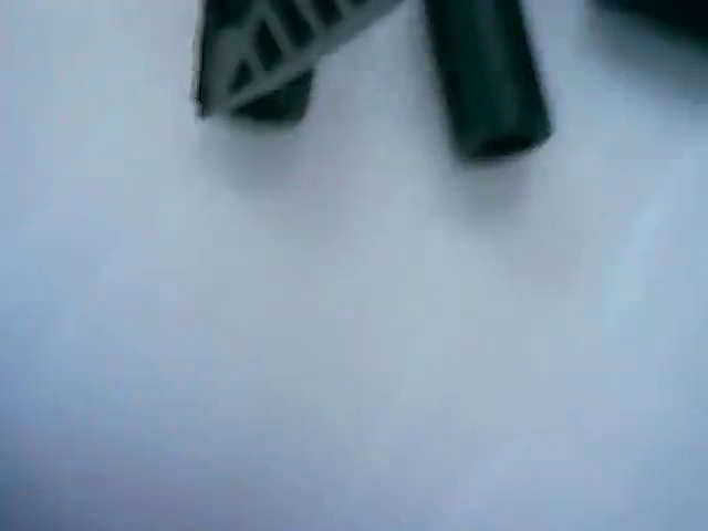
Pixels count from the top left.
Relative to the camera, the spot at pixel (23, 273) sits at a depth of 21 centimeters.
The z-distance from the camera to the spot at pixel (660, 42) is 20 centimeters.
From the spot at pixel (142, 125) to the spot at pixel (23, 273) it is 8 centimeters.
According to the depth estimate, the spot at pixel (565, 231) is 21 centimeters from the camera.
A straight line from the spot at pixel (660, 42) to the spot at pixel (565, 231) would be 8 centimeters long.
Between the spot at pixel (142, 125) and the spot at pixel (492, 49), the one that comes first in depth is the spot at pixel (492, 49).
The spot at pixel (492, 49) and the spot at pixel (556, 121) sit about 5 centimeters from each other.
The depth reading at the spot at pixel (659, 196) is 21 centimeters.
